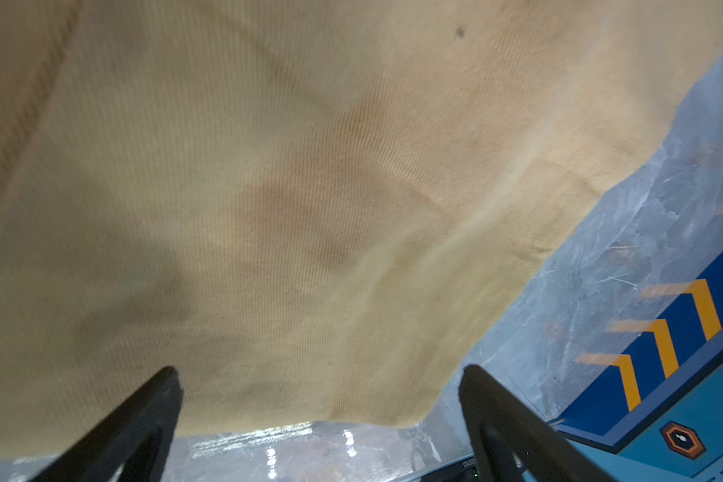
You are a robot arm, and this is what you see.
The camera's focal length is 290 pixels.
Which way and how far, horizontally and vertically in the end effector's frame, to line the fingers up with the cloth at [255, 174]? Left: 2.4 cm, then up: 5.5 cm.
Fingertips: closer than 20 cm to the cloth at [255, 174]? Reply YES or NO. YES.
